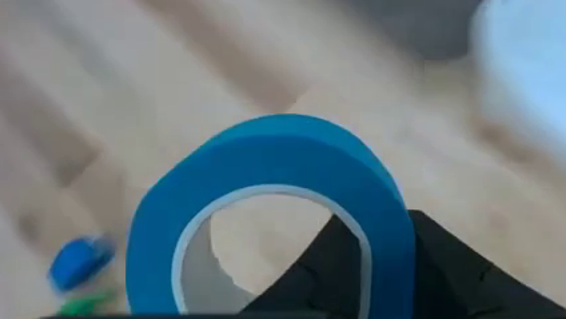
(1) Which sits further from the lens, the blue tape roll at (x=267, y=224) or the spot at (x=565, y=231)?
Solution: Farther: the blue tape roll at (x=267, y=224)
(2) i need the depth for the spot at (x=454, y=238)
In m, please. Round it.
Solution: Roughly 0.08 m from the viewpoint.
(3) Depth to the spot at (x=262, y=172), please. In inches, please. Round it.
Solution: The camera is 3 in from the spot at (x=262, y=172).
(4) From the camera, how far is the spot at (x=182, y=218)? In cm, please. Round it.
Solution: The depth is 9 cm.
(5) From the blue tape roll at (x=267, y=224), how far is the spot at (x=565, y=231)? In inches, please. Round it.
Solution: Close to 7 in.
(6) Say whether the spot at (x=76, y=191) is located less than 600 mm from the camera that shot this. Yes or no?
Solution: yes
